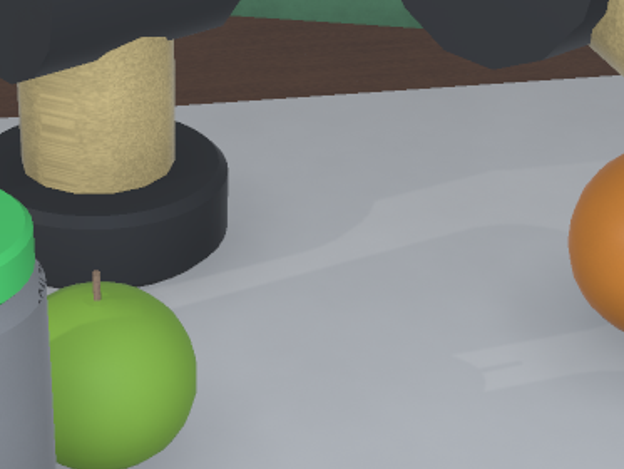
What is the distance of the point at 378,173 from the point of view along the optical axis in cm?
72.0

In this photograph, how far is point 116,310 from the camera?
487 millimetres

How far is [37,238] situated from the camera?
600 mm

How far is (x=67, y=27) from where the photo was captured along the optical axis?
55.4cm

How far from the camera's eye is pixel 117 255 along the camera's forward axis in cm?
60.3

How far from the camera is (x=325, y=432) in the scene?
53.5cm

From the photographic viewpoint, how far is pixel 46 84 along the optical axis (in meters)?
0.595

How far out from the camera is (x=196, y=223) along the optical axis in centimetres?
61.9

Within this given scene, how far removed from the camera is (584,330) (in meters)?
0.603
